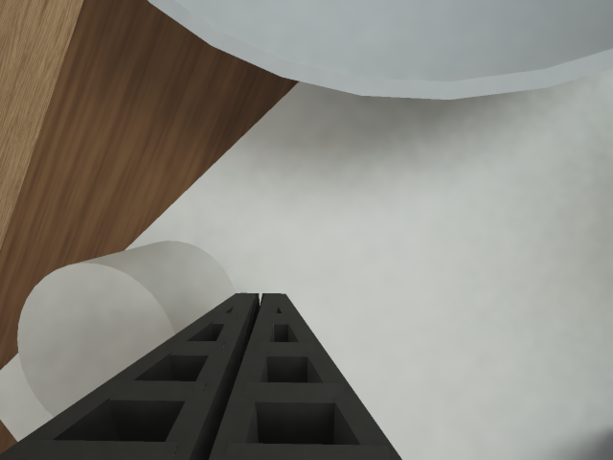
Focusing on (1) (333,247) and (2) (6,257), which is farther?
(2) (6,257)

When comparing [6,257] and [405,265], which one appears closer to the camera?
[405,265]

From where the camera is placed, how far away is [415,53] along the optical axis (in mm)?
98

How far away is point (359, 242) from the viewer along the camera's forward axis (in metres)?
0.131

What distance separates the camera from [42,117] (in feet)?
3.257

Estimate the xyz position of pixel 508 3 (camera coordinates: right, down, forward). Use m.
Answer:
(0.051, -0.057, 0.103)

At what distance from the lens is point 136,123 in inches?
5.62

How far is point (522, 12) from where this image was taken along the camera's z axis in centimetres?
9.9

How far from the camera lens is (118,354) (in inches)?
4.16

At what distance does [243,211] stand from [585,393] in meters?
0.119

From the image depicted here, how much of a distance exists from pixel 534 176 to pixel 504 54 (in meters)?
0.044

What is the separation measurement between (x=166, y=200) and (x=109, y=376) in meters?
0.061

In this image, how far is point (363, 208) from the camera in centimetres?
12.9

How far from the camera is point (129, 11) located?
13.9 centimetres

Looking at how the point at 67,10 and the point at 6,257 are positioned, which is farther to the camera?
the point at 67,10

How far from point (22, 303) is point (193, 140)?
0.320 feet

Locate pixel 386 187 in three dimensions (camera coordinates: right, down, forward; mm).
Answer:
(25, -13, 127)
